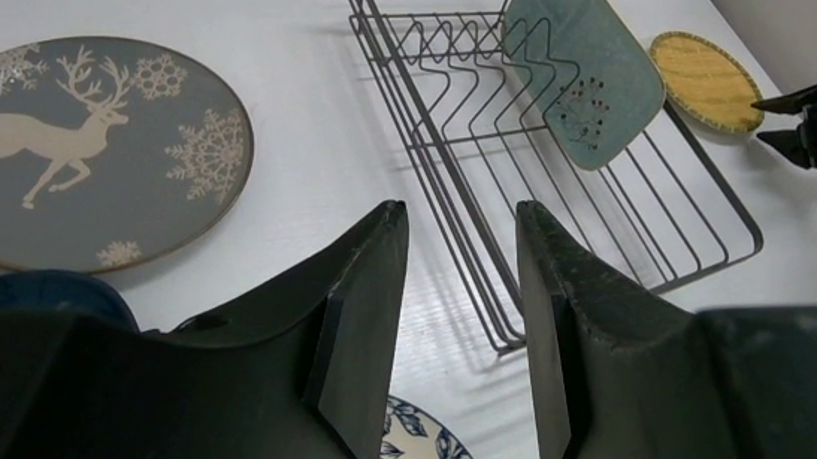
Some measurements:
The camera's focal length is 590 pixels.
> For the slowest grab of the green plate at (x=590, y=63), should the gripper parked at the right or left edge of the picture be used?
left
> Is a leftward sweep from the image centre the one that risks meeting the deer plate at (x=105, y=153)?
yes
